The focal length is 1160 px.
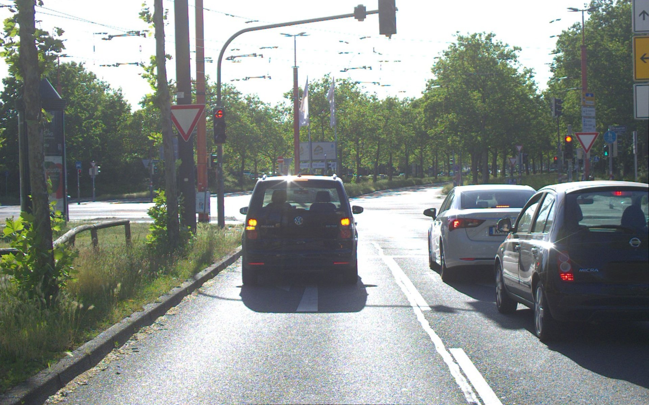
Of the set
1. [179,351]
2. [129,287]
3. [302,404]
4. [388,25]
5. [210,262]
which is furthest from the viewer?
[388,25]

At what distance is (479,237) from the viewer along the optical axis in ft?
55.3

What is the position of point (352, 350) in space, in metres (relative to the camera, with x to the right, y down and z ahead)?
(0.28, 1.37, 10.53)

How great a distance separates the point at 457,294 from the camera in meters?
15.7

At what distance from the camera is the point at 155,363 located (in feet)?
31.8

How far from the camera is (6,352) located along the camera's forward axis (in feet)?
29.9

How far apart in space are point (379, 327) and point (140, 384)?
399cm

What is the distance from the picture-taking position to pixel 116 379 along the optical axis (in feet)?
29.5

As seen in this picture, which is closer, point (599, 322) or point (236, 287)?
point (599, 322)

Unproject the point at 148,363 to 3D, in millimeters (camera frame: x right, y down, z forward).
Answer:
(-1473, 1393, 9820)

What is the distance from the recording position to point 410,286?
1678cm

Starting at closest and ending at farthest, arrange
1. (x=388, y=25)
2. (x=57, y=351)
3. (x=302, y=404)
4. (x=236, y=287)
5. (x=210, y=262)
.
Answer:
(x=302, y=404)
(x=57, y=351)
(x=236, y=287)
(x=210, y=262)
(x=388, y=25)

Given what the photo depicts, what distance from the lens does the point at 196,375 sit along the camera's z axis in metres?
9.15

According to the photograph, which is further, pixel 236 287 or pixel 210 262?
pixel 210 262

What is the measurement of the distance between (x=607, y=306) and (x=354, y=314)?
373 cm

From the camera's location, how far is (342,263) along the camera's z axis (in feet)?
53.3

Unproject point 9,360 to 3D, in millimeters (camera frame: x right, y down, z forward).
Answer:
(-2405, 1241, 8916)

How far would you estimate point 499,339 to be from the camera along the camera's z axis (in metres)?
11.2

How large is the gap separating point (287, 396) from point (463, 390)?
4.34 ft

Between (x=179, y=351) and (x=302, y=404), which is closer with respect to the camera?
(x=302, y=404)

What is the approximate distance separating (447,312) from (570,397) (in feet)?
16.8

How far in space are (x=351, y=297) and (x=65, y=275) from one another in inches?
176

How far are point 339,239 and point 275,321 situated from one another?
161 inches
